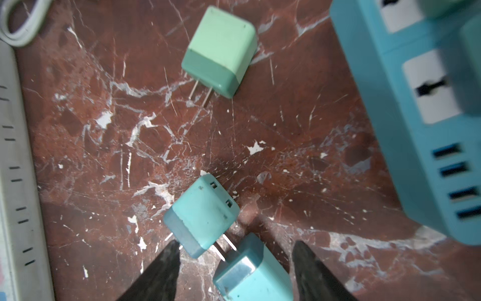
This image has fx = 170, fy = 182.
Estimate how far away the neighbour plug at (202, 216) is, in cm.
11.9
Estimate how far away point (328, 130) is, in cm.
12.8
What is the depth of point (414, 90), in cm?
9.0
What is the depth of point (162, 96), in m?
0.159
